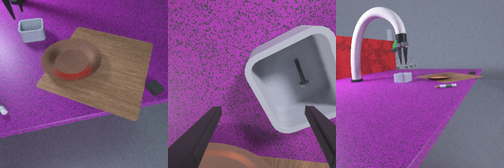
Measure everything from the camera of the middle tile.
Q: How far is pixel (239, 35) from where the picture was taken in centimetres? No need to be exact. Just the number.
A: 20
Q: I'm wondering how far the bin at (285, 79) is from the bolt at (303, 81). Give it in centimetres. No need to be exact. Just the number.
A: 3
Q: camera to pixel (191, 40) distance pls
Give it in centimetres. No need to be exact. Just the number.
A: 21
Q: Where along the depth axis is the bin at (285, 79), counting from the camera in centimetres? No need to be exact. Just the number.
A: 22
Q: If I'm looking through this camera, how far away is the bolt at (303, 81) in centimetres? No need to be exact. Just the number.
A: 21
